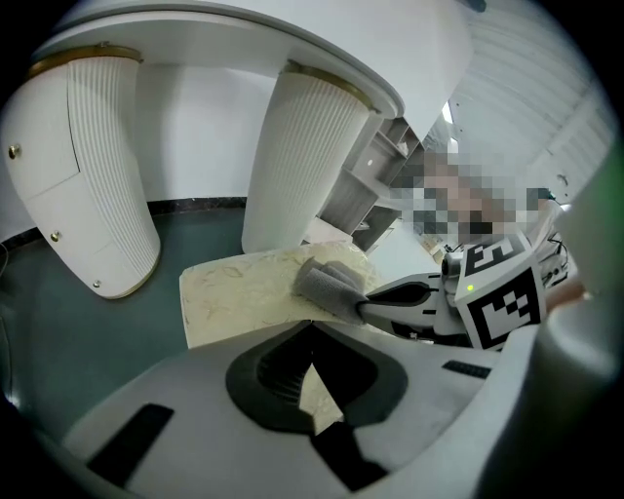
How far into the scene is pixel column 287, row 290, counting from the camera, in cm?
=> 19.4 cm
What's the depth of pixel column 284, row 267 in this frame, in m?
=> 0.219 m
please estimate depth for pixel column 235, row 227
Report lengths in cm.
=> 82.1 cm
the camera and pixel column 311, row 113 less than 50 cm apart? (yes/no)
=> yes
